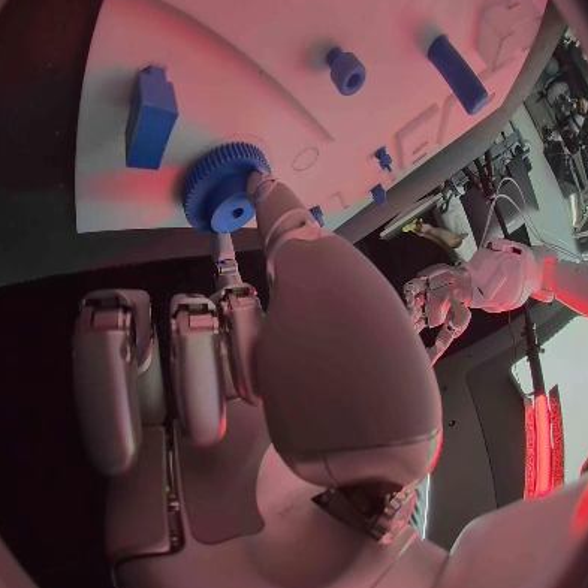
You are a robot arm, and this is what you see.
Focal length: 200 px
Input: Distance of the gear at x=228, y=186 from the lens?
Output: approximately 10 centimetres
Input: The spot at x=198, y=157 and the spot at x=311, y=135: how much farther off is the second one?
Output: approximately 3 centimetres
Input: For the spot at x=316, y=198 and the spot at x=144, y=192, which is farther from the camera?
Output: the spot at x=316, y=198
Input: Estimate depth: the spot at x=289, y=99.
Output: approximately 9 centimetres
Input: How far off is the spot at x=316, y=198 from the gear at x=228, y=186?
Output: approximately 14 centimetres
Input: How much distance separates the camera from the spot at x=193, y=174?
Output: approximately 9 centimetres
